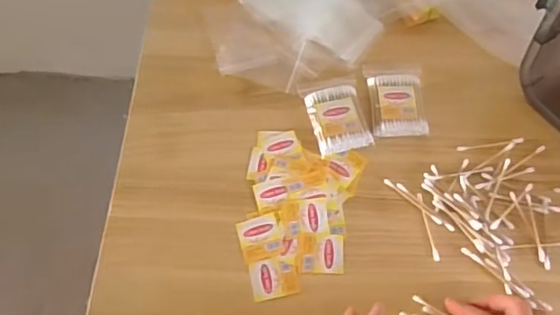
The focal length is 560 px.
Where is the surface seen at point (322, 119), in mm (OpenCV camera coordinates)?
(47, -39, 595)

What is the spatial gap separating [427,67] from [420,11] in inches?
2.83

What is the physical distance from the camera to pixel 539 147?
1.894 ft

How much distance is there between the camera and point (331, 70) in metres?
0.64

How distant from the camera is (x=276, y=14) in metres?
0.68

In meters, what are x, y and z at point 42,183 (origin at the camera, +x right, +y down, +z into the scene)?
(-0.526, 0.059, 1.297)

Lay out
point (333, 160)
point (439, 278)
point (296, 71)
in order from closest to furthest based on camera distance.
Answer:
point (439, 278), point (333, 160), point (296, 71)

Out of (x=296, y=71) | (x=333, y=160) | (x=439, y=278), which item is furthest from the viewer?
(x=296, y=71)

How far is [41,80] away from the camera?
4.324ft

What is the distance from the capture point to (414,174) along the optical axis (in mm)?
574

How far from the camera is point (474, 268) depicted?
1.703 feet

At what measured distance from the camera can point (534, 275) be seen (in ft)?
1.70

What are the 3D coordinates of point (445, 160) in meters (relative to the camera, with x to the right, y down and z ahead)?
(0.176, 0.003, 0.583)

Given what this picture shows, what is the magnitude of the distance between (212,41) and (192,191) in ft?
0.58

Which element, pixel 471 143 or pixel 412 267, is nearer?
pixel 412 267

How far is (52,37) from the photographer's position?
1.60 m

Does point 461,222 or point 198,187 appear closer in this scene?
point 461,222

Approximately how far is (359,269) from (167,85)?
0.29 meters

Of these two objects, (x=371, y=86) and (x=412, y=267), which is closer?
(x=412, y=267)

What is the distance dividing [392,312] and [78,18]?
1.39 m

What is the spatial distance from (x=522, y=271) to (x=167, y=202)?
0.37m

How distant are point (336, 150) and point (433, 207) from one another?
115 millimetres

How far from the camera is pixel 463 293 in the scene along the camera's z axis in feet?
1.68
